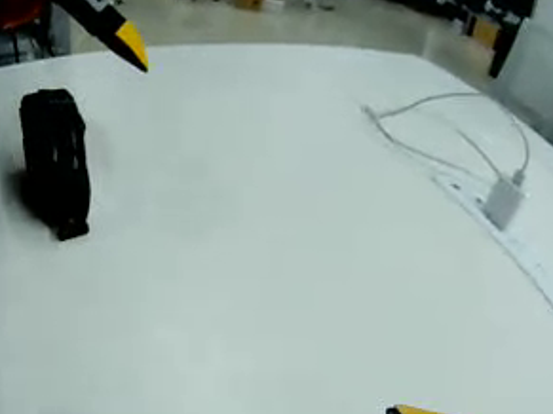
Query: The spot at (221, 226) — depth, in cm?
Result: About 28.8 cm.
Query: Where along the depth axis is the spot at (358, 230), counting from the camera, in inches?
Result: About 12.7 in.
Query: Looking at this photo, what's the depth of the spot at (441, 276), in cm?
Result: About 30.6 cm.
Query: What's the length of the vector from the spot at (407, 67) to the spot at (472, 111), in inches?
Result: About 6.1 in.
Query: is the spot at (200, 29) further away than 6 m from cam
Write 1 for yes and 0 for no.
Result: 0
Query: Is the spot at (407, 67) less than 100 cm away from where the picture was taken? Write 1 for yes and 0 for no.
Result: 1
